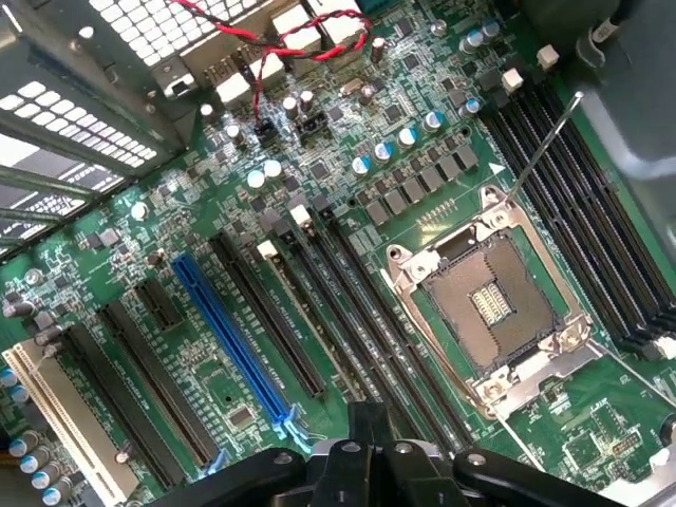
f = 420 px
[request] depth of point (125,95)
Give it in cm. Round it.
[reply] 15 centimeters
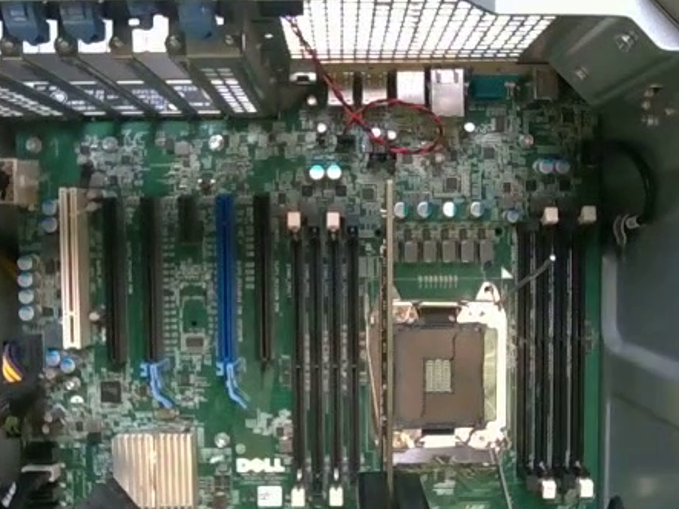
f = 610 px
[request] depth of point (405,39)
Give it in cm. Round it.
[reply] 27 centimeters
